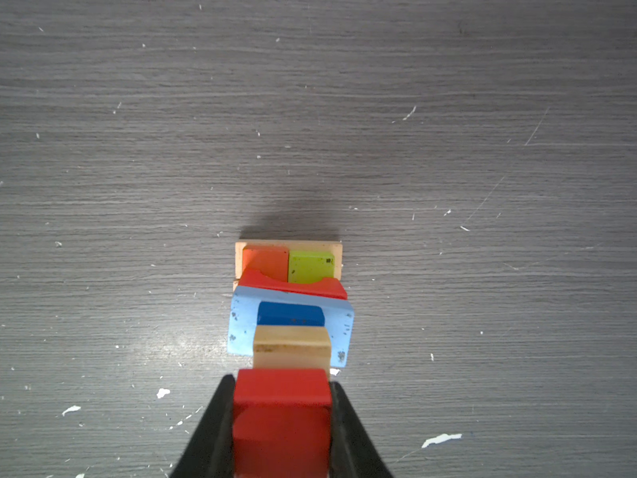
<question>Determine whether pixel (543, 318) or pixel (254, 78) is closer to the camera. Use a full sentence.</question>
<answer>For pixel (543, 318) versus pixel (254, 78), closer to the camera is pixel (254, 78).</answer>
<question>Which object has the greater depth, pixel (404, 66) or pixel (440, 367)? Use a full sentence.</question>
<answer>Between pixel (404, 66) and pixel (440, 367), the greater distance from the camera belongs to pixel (440, 367).</answer>
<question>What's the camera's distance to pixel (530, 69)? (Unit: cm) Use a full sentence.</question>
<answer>The camera sees pixel (530, 69) at a depth of 19.4 centimeters.</answer>
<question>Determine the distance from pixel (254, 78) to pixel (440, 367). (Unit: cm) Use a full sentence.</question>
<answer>Between pixel (254, 78) and pixel (440, 367), the distance is 24.6 centimeters.</answer>
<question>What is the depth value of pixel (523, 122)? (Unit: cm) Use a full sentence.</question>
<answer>The distance from the camera to pixel (523, 122) comes out to 19.9 centimeters.</answer>
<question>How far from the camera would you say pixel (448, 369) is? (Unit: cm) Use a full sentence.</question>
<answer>From the viewpoint of this photo, pixel (448, 369) is 22.5 centimeters away.</answer>
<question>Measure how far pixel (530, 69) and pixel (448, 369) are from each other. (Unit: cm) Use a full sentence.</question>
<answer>The 3D distance between pixel (530, 69) and pixel (448, 369) comes to 21.0 centimeters.</answer>
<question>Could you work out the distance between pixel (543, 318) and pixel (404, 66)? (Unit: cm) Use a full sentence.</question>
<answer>The straight-line distance between pixel (543, 318) and pixel (404, 66) is 20.6 centimeters.</answer>
